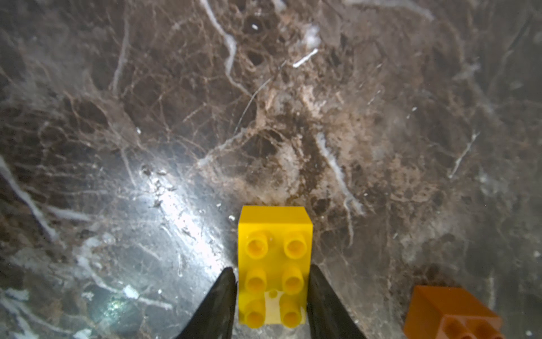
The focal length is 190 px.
I'm about to grab the yellow studded plastic brick. How wide is it, in cm? 3.2 centimetres
How far does the camera sit from the yellow studded plastic brick, in cm? Roughly 8.1 centimetres.
